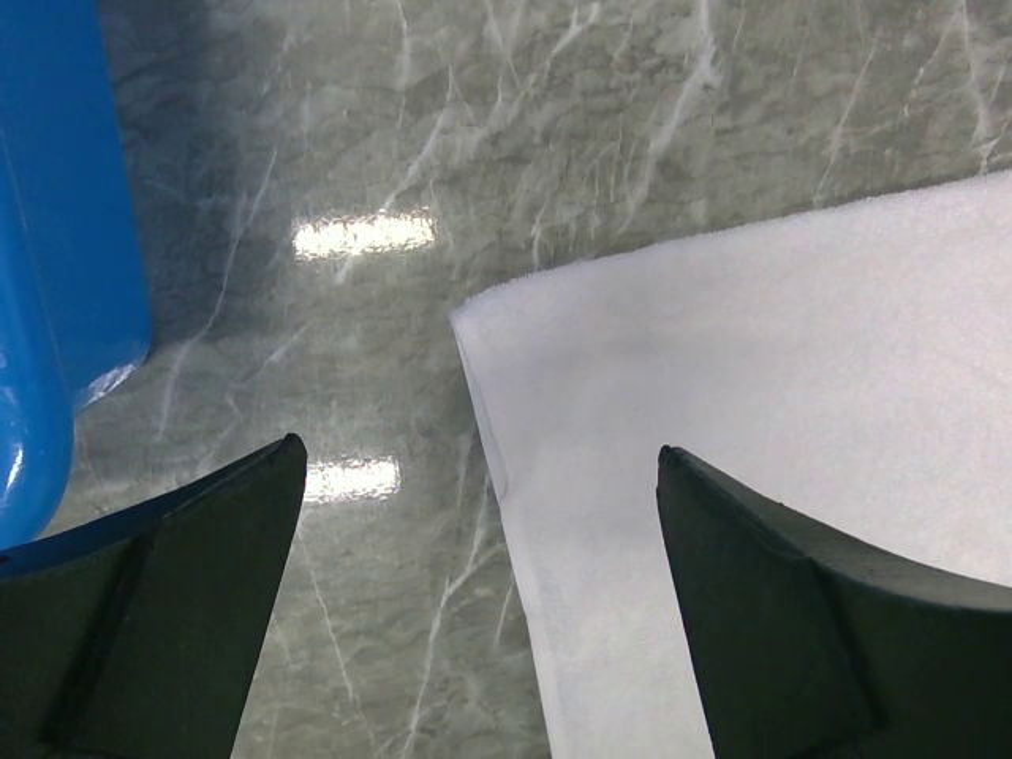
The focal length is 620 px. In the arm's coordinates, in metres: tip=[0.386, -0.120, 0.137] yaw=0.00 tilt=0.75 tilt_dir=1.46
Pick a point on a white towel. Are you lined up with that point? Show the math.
White towel: at (824, 351)
Spot straight below the gripper: (464, 384)
Error right in the picture ≈ 0.161 m
Error up in the picture ≈ 0.014 m
Picture right, in the arm's axes = (cos(yaw), sin(yaw)) = (cos(0.00), sin(0.00)) = (1.000, 0.000)
Picture up, in the arm's axes = (-sin(yaw), cos(yaw)) = (0.000, 1.000)
Move = error right × picture right + error up × picture up = 0.161 × (1.000, 0.000) + 0.014 × (0.000, 1.000) = (0.161, 0.014) m
Target = tip + move = (0.386, -0.120) + (0.161, 0.014) = (0.547, -0.106) m
Distance to move = √(0.161² + 0.014²) = 0.162 m
Lined up (within 0.02 m)? 0.162 ≥ 0.02, so no
